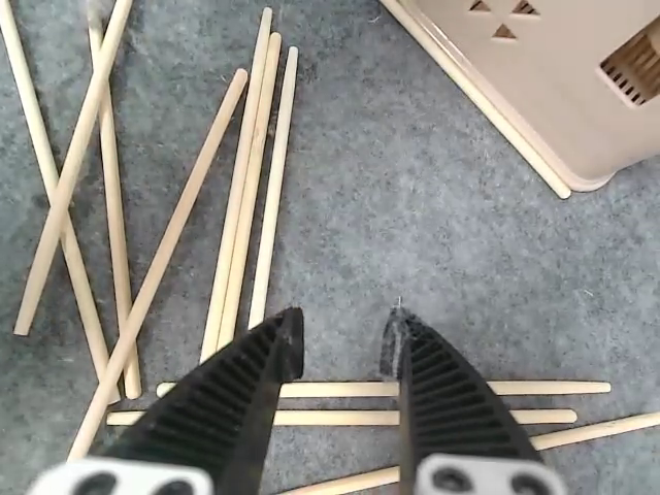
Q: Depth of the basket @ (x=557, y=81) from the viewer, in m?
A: 0.193m
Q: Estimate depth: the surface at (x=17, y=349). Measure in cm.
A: 17.7cm
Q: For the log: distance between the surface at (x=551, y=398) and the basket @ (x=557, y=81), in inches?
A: 5.4in
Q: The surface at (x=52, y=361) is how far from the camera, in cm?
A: 17.8cm
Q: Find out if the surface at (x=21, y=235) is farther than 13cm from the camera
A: yes
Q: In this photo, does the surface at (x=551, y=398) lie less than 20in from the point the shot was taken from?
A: yes
